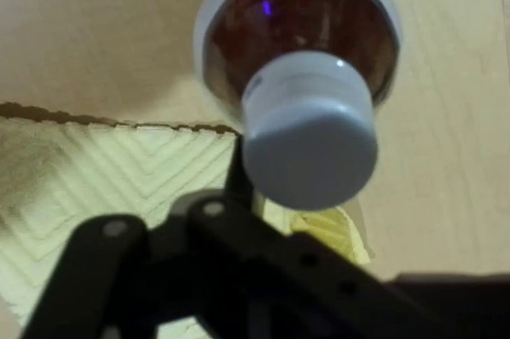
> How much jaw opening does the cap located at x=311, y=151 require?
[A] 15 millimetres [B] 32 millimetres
B
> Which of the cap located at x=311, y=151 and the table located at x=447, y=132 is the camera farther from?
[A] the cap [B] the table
B
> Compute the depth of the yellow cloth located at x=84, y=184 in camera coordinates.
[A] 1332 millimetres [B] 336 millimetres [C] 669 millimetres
B
